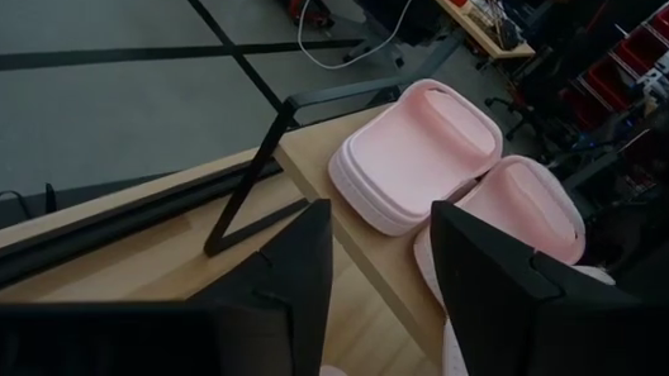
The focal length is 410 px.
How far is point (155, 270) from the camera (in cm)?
33.1
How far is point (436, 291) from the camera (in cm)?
26.7
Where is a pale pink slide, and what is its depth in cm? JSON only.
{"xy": [416, 155], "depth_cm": 32.3}
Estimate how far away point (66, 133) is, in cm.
134.7
